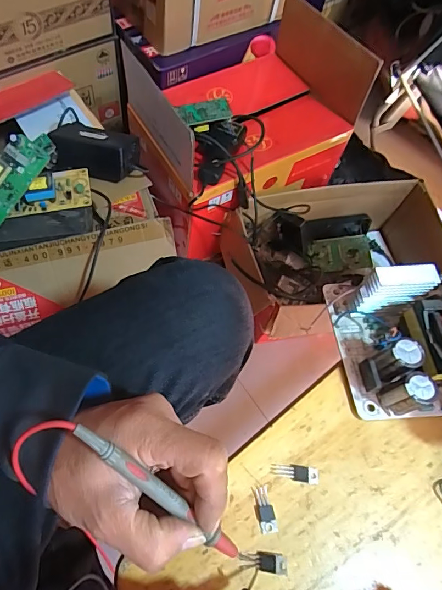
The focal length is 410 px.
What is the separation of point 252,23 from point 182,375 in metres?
0.88

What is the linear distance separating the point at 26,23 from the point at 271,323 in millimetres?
751

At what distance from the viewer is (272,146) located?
83.6 cm

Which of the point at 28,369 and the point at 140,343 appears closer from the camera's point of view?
the point at 28,369

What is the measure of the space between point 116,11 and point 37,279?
2.346 feet

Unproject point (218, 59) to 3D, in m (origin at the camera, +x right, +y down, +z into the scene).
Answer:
(-0.015, -0.518, 0.888)

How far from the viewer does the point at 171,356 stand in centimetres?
31.6

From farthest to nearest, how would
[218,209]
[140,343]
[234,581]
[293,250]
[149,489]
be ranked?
[293,250]
[218,209]
[140,343]
[234,581]
[149,489]

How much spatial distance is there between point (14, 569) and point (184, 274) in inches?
10.97

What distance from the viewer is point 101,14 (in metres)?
0.81

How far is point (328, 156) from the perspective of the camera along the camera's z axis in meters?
0.90

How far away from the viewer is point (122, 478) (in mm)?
233

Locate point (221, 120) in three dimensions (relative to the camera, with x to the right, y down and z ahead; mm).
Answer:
(-8, -320, 745)

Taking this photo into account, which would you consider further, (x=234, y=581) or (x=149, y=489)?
(x=234, y=581)

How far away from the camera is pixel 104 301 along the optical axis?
1.155 feet

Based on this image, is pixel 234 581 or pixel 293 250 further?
pixel 293 250

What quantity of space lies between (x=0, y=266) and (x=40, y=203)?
4.26 inches

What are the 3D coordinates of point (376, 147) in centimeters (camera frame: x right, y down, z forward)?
(40.2, -40.4, 117.2)

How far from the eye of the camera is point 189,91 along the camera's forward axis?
87.5cm

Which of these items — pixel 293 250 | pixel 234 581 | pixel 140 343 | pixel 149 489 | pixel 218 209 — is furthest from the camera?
pixel 293 250

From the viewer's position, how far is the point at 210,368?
0.33 m

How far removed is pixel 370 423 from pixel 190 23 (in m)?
0.84

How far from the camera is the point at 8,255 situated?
543mm
